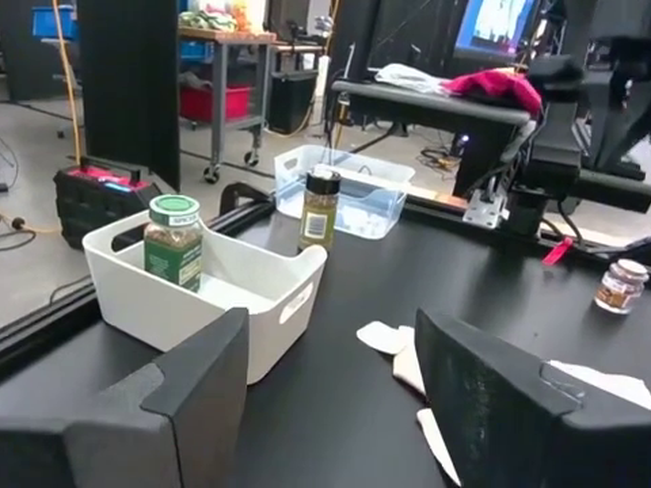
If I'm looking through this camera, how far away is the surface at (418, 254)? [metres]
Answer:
0.63
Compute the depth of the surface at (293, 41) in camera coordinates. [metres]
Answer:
4.48
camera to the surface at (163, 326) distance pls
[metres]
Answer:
0.36
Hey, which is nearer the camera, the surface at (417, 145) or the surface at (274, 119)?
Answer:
surface at (274, 119)
